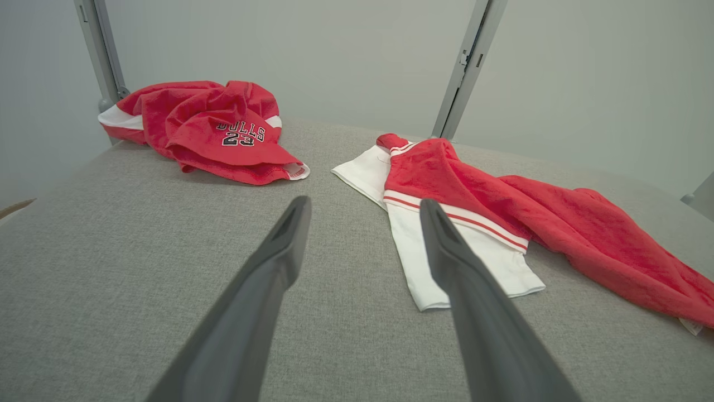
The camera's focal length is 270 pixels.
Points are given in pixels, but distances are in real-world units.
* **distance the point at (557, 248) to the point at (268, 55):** 80 cm
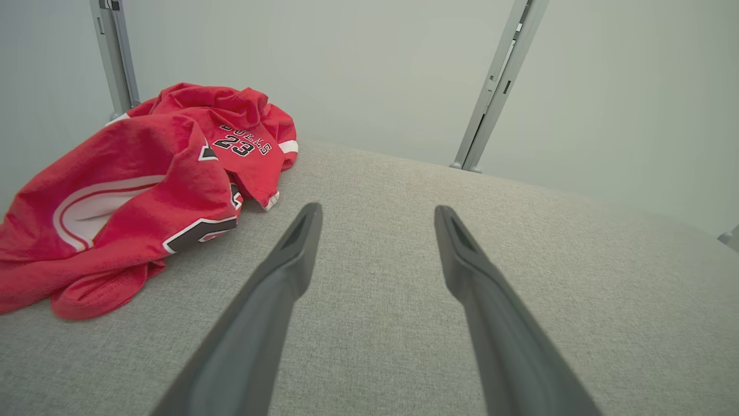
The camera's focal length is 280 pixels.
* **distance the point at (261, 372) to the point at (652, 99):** 110 cm
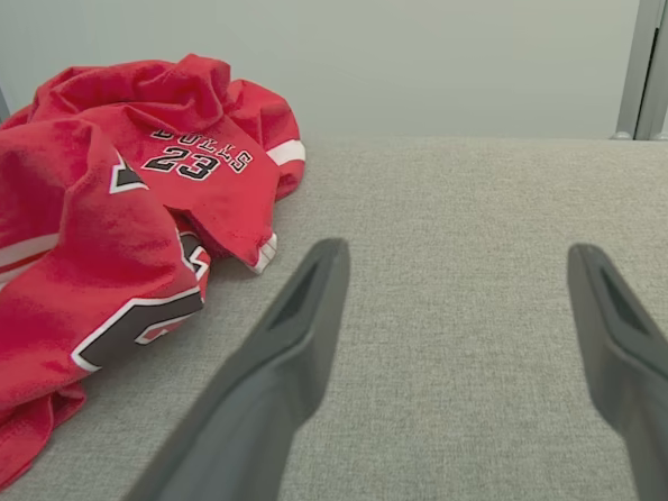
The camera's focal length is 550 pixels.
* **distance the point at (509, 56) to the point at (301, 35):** 31 cm
